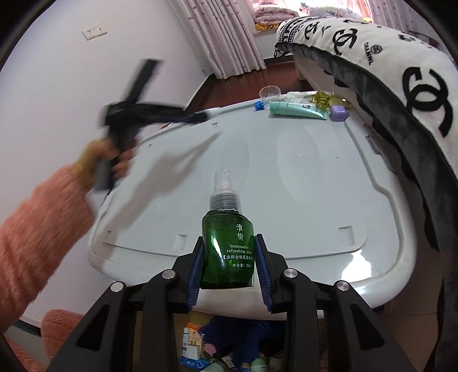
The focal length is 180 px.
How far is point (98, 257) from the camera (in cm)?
29.8
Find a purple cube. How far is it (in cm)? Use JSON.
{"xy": [339, 114], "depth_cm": 26.1}
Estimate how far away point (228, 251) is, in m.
0.10
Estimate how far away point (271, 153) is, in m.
0.29
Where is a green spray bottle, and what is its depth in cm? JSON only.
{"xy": [228, 233], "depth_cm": 10.7}
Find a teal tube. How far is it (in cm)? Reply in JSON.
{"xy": [291, 109], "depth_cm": 30.6}
